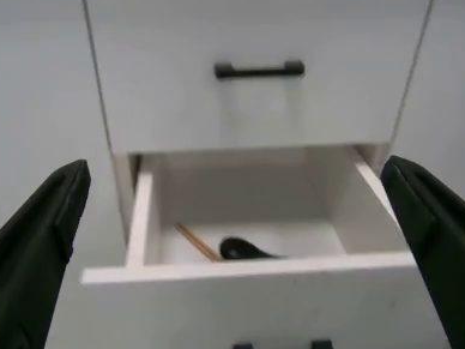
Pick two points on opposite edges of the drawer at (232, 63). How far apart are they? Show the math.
Actual size ≈ 36.8 cm
Opposite edges: (98, 63), (410, 63)
Apparent size = 410 - 98 = 312 px
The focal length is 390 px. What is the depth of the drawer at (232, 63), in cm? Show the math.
Depth = focal length * actual size / apparent size = 390 * 36.8 / 312 = 46.0 cm
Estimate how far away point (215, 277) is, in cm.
32.6
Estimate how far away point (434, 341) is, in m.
0.44
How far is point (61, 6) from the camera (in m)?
0.40
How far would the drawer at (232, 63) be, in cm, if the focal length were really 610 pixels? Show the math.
Depth = focal length * actual size / apparent size = 610 * 36.8 / 312 = 71.9 cm
